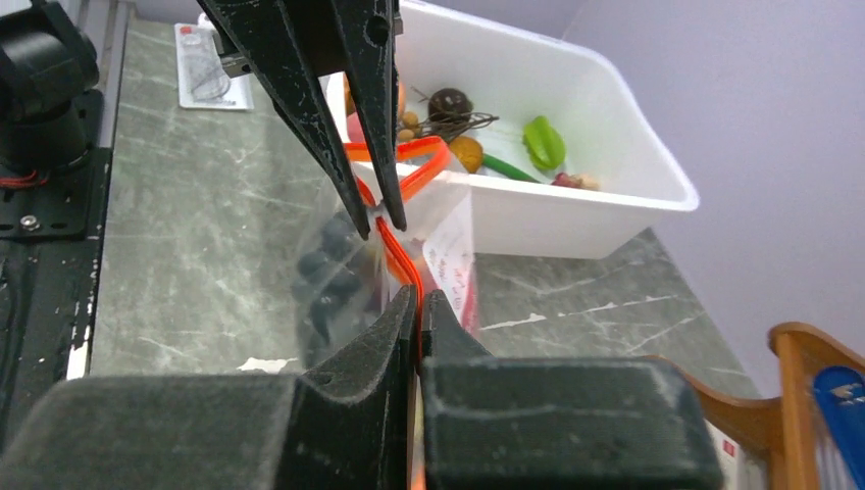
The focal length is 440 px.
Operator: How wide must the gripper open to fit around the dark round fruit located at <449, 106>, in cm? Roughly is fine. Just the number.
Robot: 6
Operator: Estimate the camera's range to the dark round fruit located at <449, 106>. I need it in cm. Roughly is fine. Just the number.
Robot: 61
